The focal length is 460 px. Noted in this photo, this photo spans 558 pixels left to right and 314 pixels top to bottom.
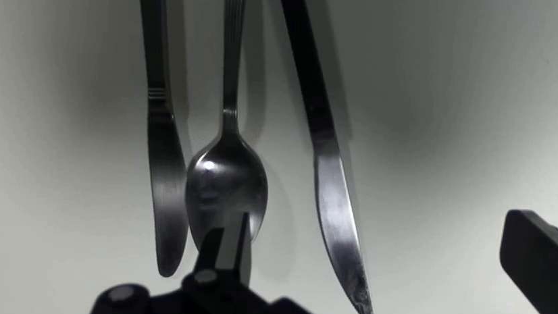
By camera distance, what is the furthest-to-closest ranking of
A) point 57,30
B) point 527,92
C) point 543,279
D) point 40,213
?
point 40,213, point 57,30, point 527,92, point 543,279

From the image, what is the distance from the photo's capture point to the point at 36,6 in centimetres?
23.2

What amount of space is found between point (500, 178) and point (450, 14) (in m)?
0.080

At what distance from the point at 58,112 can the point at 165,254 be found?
0.093 metres

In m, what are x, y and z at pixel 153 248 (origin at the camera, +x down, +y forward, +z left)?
(0.051, 0.254, 0.069)

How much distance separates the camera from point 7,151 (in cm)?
25.3

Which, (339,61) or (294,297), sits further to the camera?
(294,297)

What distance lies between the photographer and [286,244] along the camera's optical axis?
0.243 meters

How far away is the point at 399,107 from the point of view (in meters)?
0.218

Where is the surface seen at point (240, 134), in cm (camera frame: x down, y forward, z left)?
(-1.1, 23.2, 1.9)

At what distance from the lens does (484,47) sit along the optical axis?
0.207 meters

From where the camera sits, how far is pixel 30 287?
27.3 cm

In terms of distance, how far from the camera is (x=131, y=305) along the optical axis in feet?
0.344

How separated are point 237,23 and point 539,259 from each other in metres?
0.158

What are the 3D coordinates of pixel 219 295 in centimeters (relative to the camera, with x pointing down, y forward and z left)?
(3.3, 10.8, 1.4)

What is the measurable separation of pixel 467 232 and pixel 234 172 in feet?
0.391

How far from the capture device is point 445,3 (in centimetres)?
20.5

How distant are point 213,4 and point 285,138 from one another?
71 mm

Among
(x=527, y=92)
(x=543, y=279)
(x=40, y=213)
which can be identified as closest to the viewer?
(x=543, y=279)

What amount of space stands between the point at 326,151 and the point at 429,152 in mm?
49

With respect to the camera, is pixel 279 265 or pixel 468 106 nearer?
pixel 468 106

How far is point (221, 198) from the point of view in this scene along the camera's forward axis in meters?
0.224

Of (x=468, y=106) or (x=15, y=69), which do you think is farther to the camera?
(x=15, y=69)
